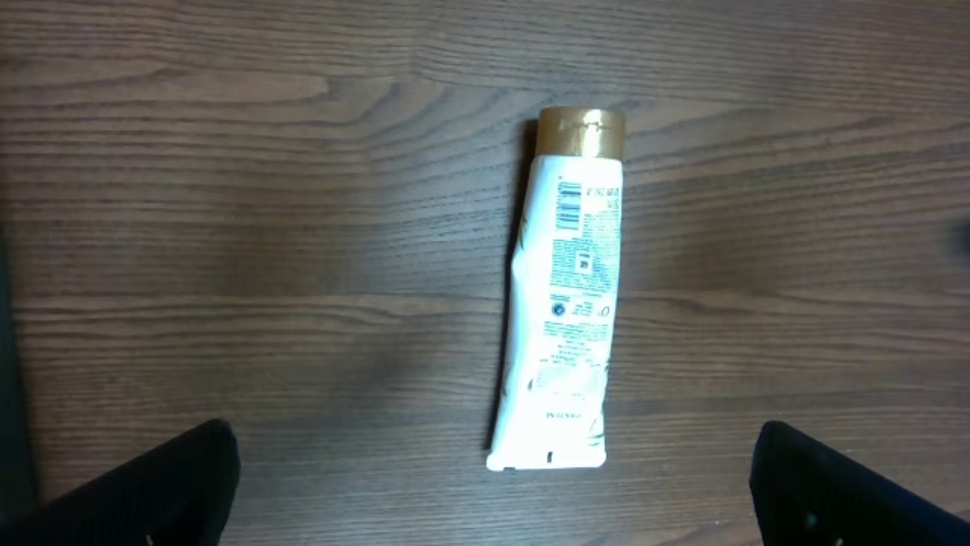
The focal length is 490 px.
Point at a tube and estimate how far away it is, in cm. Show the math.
Location: (547, 437)
Endpoints: (545, 467), (571, 108)
Span in pixels = √((571 − 545)² + (467 − 108)²) = 360 px
Physical span ≈ 20.4 cm
Distance from the camera = focal length × physical span ÷ span in pixels = 490 × 20.4 ÷ 360 = 27.8 cm
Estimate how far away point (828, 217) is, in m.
0.329
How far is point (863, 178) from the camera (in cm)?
33.1
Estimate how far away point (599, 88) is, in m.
0.296
